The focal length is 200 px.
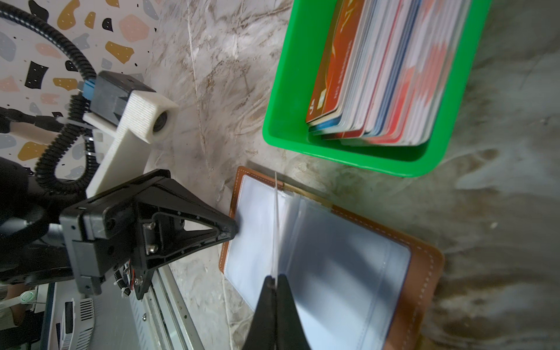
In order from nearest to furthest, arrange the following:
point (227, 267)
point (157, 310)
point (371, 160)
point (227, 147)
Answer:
point (371, 160) < point (227, 267) < point (227, 147) < point (157, 310)

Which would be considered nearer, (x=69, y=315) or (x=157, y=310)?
(x=157, y=310)

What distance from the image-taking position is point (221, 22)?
264 mm

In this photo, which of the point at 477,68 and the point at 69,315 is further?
the point at 69,315

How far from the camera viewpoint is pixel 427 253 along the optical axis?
0.090 meters

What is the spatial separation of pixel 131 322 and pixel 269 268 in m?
0.359

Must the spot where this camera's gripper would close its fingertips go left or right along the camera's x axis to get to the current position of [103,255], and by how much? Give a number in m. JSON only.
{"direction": "left", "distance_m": 0.120}

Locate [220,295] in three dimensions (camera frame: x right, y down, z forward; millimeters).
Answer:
(-57, 117, 201)

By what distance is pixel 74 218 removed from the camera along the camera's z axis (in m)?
0.126

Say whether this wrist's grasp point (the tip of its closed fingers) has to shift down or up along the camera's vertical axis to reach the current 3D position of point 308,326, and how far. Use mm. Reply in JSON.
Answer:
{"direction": "down", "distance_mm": 44}

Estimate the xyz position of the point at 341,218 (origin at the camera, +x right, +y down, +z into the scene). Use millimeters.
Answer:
(40, 26, 120)

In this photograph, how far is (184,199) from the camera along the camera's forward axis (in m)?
0.170

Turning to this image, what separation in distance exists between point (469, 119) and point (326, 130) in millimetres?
68

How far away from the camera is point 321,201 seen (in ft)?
0.448

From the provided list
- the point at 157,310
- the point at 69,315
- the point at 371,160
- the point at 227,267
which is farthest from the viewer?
the point at 69,315

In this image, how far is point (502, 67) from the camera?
0.091 metres

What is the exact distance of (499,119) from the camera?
9.0 cm

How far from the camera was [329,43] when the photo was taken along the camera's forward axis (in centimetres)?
13.4

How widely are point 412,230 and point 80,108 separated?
23.7cm

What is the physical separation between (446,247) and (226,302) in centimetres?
18.6

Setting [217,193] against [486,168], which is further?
[217,193]

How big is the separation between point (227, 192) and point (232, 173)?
0.021m

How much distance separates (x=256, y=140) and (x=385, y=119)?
128 mm

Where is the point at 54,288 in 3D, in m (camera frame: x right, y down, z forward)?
(-0.631, 0.309, 0.560)

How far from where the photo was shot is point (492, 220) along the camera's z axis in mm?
88

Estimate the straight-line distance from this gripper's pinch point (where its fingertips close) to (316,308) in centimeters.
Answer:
5.1

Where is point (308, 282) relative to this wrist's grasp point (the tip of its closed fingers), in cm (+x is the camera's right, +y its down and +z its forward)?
(2.3, 1.8, 3.7)
